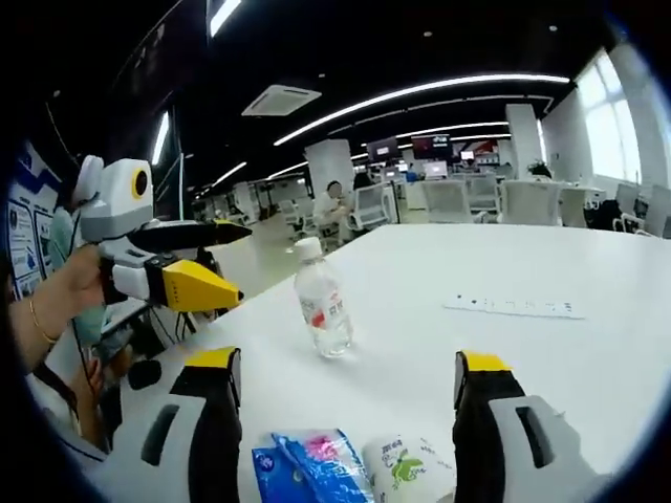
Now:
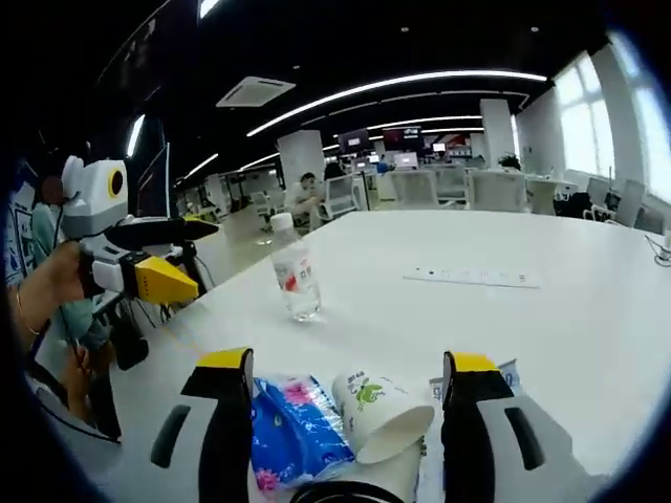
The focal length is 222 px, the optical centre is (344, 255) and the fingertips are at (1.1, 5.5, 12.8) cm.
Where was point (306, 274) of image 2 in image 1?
[337, 309]
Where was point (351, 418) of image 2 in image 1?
[383, 493]
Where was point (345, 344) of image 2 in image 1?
[378, 389]
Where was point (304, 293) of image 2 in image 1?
[333, 329]
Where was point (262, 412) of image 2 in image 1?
[280, 464]
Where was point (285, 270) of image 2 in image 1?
[312, 306]
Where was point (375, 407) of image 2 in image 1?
[413, 488]
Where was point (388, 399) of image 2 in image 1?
[428, 480]
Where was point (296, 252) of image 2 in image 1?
[324, 284]
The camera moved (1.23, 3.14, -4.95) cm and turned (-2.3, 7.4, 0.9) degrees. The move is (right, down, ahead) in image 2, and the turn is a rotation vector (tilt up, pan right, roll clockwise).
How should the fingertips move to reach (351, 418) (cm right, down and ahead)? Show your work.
Same point in image 1: (383, 493)
Lens distortion: too large to triangulate
Depth by eye ≈ 13.9 cm
Right of the camera ≈ 0.5 cm
Down from the camera ≈ 12.7 cm
Offset = (right, down, depth) - fingertips = (0.5, 12.7, 13.9) - (1.1, 5.5, 12.8) = (-0.6, 7.2, 1.1) cm
Between the fingers? no
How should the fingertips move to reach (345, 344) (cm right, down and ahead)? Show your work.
Same point in image 1: (378, 389)
Lens distortion: too large to triangulate
Depth by eye ≈ 29.4 cm
Right of the camera ≈ 0.1 cm
Down from the camera ≈ 12.4 cm
Offset = (right, down, depth) - fingertips = (0.1, 12.4, 29.4) - (1.1, 5.5, 12.8) = (-1.0, 6.9, 16.6) cm
Between the fingers? no
